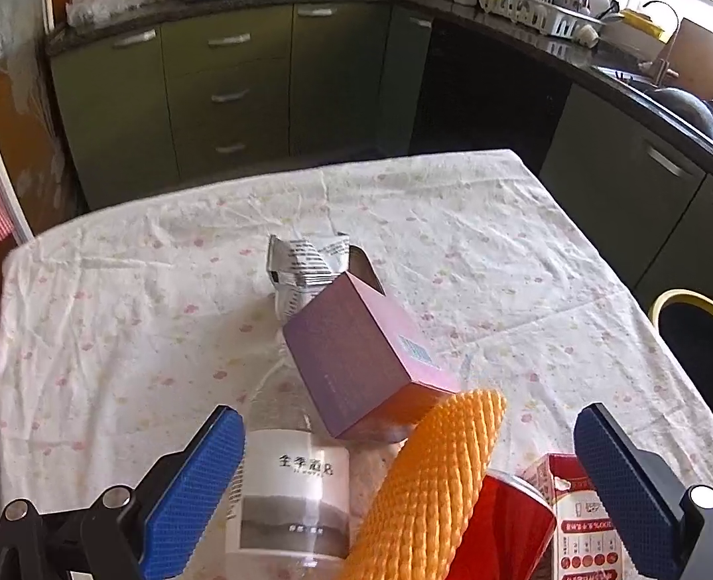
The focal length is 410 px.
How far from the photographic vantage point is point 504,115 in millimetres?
1042

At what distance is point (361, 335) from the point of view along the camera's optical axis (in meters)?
0.206

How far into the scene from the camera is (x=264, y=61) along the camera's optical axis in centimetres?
128.1

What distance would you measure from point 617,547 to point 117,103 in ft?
5.205

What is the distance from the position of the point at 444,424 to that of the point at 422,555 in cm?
7.4

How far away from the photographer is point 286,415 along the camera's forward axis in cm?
21.0

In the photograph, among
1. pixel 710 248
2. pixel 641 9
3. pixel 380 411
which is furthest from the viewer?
pixel 641 9

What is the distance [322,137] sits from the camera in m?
1.642

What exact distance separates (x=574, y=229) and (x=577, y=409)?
23.4cm

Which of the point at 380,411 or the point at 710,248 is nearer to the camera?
the point at 380,411

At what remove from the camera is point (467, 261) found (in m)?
0.371

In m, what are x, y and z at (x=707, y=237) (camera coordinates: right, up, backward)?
(0.714, 0.116, -0.603)

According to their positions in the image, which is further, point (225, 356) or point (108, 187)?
point (108, 187)

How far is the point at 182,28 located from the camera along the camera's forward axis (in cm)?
105.6

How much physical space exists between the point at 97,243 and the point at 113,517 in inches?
13.60

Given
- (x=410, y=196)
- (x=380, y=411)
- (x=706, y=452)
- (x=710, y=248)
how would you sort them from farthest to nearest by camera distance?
(x=710, y=248) → (x=410, y=196) → (x=706, y=452) → (x=380, y=411)

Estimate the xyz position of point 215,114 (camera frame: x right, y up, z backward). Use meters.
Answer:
(-0.533, 0.642, -1.348)

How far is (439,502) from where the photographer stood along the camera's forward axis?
15.6cm

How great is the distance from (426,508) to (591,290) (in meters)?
0.302

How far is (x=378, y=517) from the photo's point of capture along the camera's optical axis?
0.534 feet

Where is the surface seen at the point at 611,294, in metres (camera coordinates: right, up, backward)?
(0.257, -0.003, -0.356)

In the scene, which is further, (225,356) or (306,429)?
(225,356)

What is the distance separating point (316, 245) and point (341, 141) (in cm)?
152.3
